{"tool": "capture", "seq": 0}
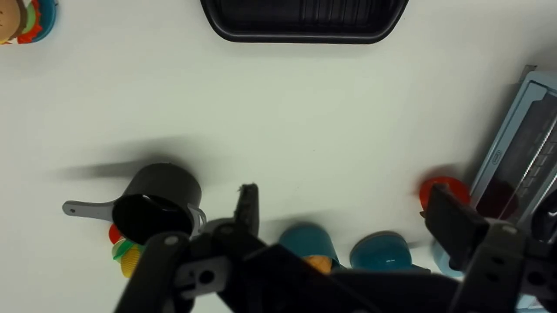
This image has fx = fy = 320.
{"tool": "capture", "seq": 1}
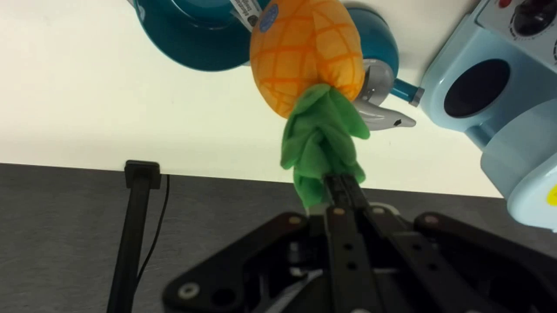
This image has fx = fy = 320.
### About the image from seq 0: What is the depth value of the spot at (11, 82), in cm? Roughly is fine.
Approximately 41 cm.

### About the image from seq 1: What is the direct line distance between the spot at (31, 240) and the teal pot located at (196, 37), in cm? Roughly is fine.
Around 79 cm.

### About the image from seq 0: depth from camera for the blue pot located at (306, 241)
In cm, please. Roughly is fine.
57 cm, roughly.

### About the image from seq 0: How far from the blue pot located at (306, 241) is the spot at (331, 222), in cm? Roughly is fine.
Roughly 8 cm.

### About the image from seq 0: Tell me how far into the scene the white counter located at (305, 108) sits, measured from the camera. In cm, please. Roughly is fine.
Looks like 48 cm.

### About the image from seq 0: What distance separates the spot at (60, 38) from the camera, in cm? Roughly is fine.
Looks like 39 cm.

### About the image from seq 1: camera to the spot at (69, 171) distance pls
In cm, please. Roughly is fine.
The depth is 93 cm.

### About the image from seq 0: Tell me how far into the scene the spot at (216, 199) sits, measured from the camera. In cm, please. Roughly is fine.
56 cm, roughly.

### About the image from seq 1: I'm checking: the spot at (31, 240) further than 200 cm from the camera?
No

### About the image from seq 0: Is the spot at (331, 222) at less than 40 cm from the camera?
No

